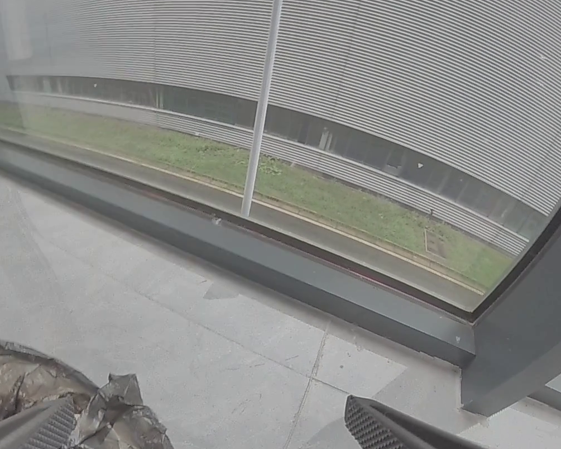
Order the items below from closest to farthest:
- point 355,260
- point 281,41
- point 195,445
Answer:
1. point 195,445
2. point 281,41
3. point 355,260

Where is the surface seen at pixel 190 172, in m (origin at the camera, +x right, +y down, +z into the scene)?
(-0.166, -0.101, 0.525)

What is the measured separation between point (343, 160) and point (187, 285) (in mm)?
318

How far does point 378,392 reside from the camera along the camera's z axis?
1.312ft

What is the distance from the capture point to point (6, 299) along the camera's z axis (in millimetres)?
331

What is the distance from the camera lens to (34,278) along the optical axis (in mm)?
380

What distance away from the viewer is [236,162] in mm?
489

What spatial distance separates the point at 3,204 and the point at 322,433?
0.82 meters

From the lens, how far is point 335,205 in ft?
1.57

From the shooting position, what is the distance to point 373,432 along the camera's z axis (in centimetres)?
7.8

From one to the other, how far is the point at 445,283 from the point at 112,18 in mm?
728

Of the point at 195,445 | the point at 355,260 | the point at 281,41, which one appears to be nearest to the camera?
the point at 195,445

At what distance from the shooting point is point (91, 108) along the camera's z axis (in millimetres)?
502

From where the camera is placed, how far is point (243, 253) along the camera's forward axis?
49.1 cm

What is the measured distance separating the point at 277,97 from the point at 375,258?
0.998 ft

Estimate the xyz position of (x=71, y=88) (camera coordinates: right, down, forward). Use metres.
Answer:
(-0.425, -0.309, 0.487)

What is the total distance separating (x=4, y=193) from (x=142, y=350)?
1.987ft

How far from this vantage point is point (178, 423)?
0.961ft

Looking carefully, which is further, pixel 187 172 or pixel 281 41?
pixel 187 172

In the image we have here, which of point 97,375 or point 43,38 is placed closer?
point 97,375

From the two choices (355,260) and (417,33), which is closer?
(417,33)

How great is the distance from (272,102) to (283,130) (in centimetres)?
4.5

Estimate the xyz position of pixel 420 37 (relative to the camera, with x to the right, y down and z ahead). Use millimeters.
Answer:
(179, -225, 321)
